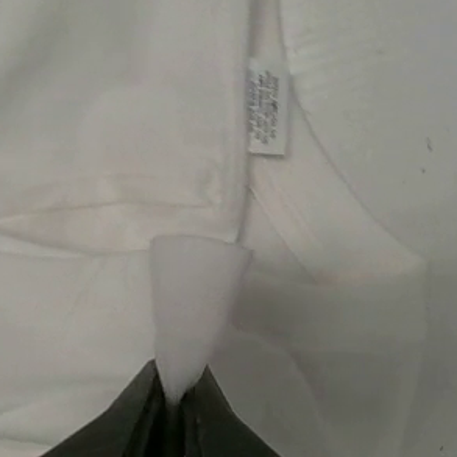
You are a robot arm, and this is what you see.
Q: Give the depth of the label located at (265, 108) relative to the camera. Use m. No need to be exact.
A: 0.21 m.
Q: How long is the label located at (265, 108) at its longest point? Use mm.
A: 31 mm.
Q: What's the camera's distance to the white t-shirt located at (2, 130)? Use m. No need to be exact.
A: 0.21 m.
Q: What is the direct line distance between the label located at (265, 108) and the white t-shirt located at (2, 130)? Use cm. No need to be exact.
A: 9 cm.
